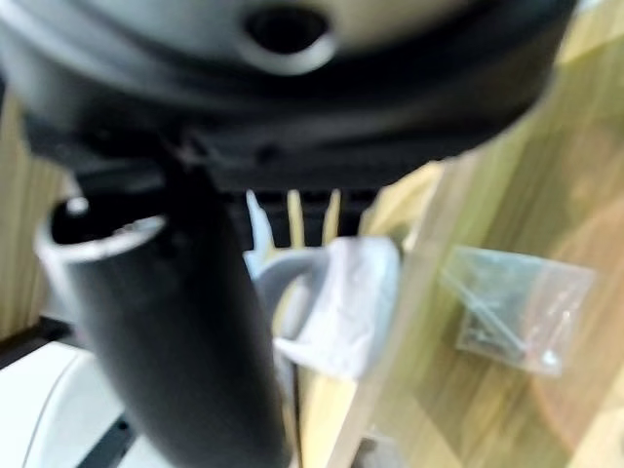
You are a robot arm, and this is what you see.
the spot at pixel (230, 235) depth value - 6.9 centimetres
camera proximity the spot at pixel (223, 442) vs the spot at pixel (373, 353) - the spot at pixel (223, 442)
the spot at pixel (368, 347) depth from viewpoint - 13.7 centimetres
depth excess of the spot at pixel (310, 277) over the spot at pixel (273, 409) - 7.2 centimetres
